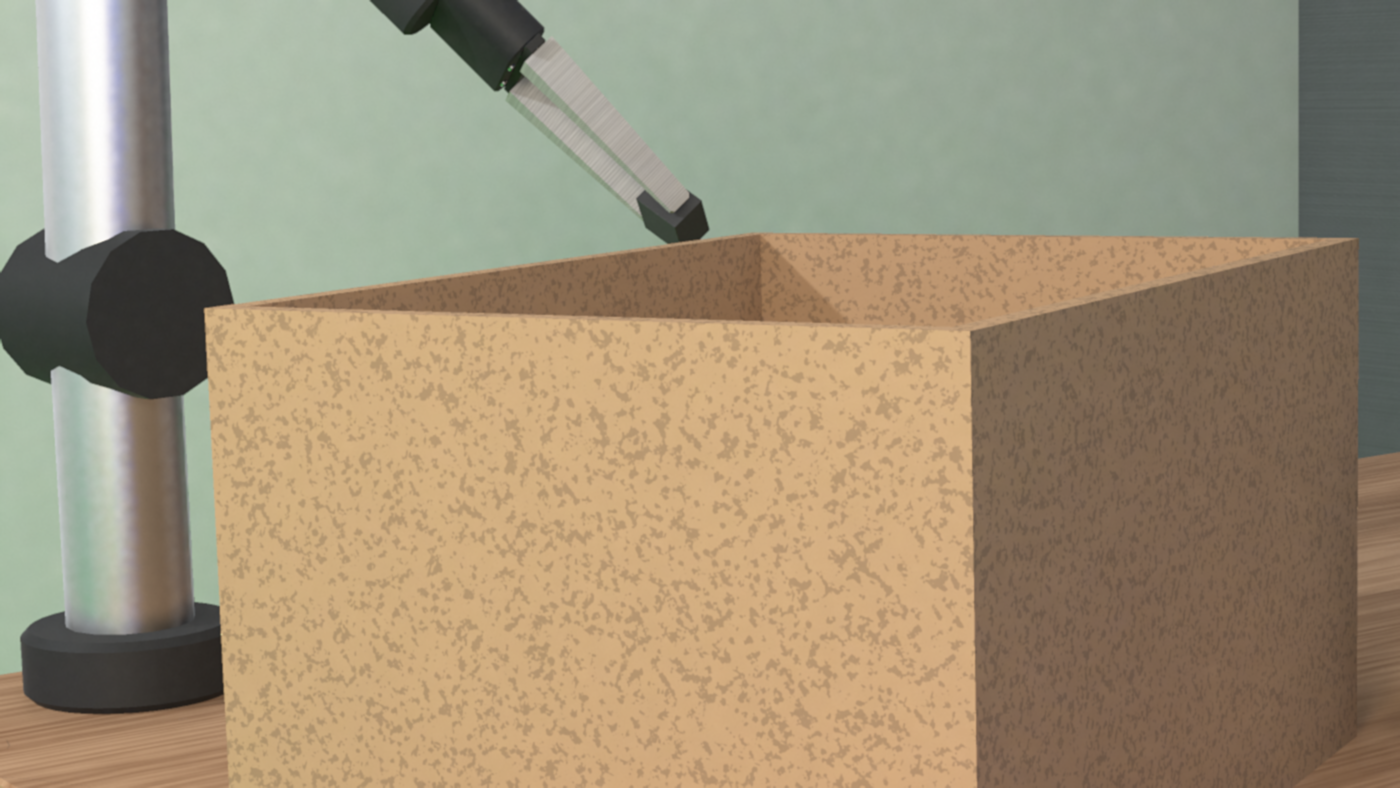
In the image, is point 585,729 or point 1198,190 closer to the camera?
point 585,729

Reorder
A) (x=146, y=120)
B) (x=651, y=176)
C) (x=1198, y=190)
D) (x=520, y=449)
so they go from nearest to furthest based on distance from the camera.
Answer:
(x=520, y=449) < (x=146, y=120) < (x=651, y=176) < (x=1198, y=190)

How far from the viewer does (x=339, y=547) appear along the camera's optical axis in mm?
914

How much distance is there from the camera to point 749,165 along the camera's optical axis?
4233 millimetres

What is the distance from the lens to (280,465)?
0.92 m

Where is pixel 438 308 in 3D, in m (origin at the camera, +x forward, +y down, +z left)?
(1.036, -0.034, 0.104)

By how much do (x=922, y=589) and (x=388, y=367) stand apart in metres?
0.21

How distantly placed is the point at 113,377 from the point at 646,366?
18.45 inches

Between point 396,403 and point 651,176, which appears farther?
point 651,176

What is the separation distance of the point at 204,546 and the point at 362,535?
9.676 feet

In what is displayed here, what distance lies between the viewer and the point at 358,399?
0.90 m

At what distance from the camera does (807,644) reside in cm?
82.2

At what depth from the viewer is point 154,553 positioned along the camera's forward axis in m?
1.27

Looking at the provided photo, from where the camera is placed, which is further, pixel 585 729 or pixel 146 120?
pixel 146 120

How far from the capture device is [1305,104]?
15.937 ft

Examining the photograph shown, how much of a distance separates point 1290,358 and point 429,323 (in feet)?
1.21

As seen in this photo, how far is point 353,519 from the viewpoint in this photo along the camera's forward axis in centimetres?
90.9

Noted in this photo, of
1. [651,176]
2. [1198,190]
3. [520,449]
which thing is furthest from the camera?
[1198,190]

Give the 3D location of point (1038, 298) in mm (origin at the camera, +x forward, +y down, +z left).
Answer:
(1190, -44, -155)

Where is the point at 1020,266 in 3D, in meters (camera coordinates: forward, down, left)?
(1.192, -0.058, -0.147)

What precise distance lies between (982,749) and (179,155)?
3.06 m

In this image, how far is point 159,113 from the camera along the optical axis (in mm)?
1255

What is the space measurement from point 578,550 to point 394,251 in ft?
10.13
